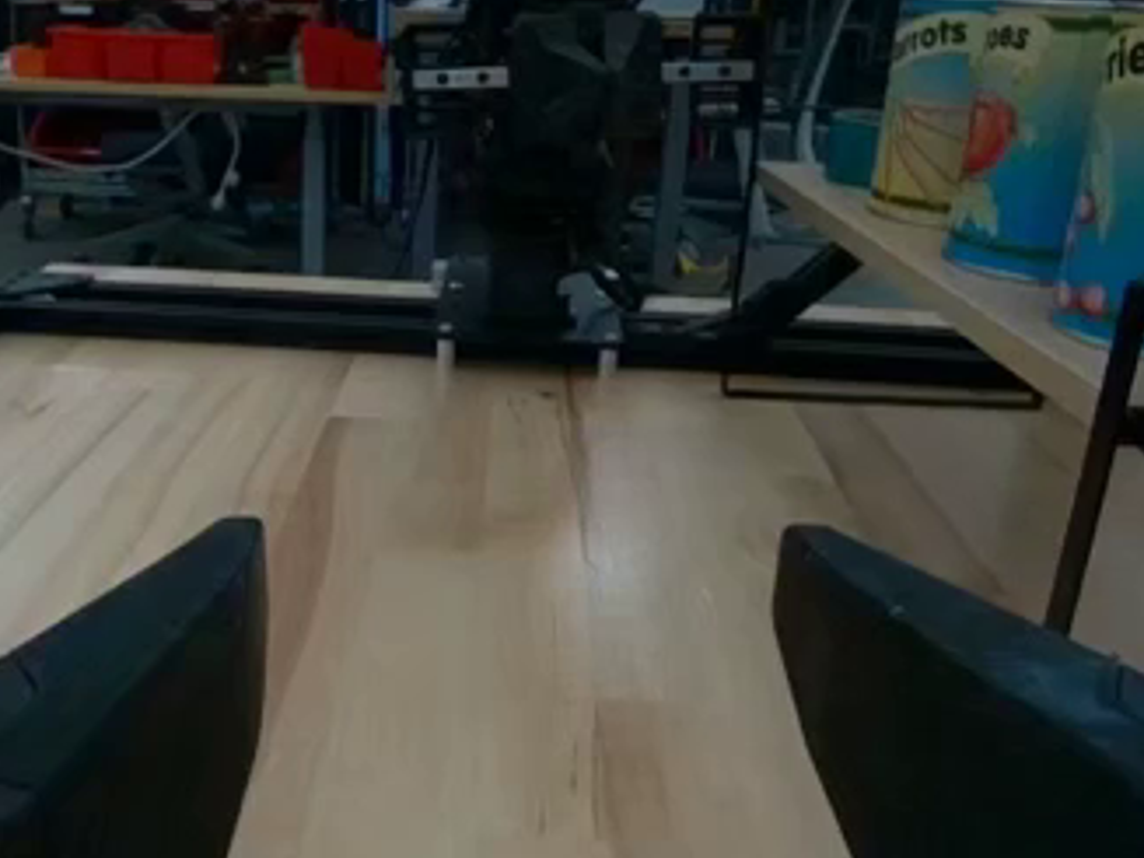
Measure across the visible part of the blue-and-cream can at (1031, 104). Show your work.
Physical size ≈ 10.3 cm
Opposite edges: (1001, 275), (1051, 0)
Size in the image = sqrt((1051 - 1001)^2 + (275 - 0)^2) = 280 px
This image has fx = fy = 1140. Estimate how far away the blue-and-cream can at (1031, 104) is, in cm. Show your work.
Distance from the camera = focal length * physical size / size in the image = 1140 * 10.3 / 280 = 41.9 cm
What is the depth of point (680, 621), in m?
0.49
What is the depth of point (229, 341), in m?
0.84
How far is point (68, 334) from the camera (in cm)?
83.4
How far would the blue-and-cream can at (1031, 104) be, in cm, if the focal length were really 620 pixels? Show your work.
Distance from the camera = focal length * physical size / size in the image = 620 * 10.3 / 280 = 22.8 cm
